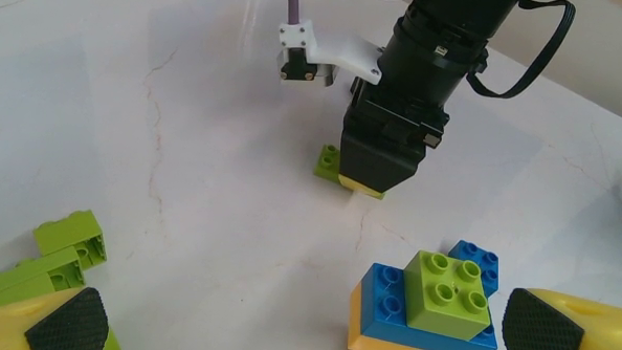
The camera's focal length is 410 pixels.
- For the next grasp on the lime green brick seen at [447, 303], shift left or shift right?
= right
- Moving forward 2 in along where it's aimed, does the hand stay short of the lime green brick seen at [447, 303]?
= Yep.
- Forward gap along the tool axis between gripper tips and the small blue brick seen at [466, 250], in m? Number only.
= 0.179
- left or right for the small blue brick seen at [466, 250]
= right
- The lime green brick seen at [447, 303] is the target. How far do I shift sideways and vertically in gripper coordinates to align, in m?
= 0.063 to the right; 0.063 down
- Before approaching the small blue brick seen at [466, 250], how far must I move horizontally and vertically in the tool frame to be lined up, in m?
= 0.124 to the right; 0.125 down
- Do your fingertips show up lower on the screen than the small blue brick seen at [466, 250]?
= Yep.
